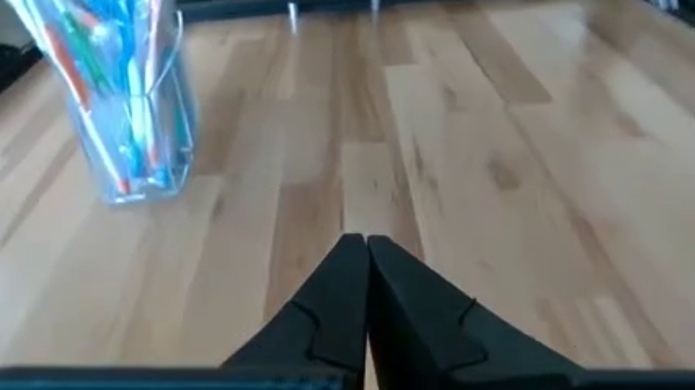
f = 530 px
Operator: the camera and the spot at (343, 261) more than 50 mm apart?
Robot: yes
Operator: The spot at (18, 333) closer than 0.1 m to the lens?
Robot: no
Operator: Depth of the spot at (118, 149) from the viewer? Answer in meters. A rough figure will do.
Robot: Close to 0.34 m.
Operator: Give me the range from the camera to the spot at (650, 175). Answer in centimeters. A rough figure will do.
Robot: Roughly 32 cm from the viewpoint.
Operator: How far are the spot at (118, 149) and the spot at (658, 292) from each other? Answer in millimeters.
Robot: ~318 mm
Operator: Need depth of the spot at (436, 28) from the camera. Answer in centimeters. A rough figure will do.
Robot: 53 cm, roughly.
